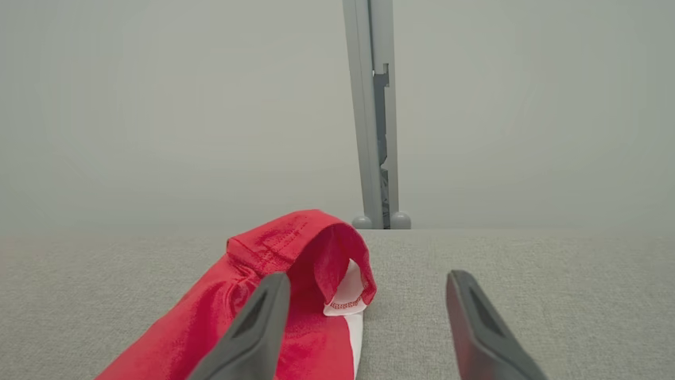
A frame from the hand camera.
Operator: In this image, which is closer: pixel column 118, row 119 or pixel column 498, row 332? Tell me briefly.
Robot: Going with pixel column 498, row 332.
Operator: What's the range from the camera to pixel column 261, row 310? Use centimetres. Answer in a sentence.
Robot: The camera is 8.9 centimeters from pixel column 261, row 310.
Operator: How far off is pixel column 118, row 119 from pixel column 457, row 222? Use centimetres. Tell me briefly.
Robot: Somewhere around 65.5 centimeters.
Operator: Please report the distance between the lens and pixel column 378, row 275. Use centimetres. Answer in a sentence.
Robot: The depth is 34.9 centimeters.
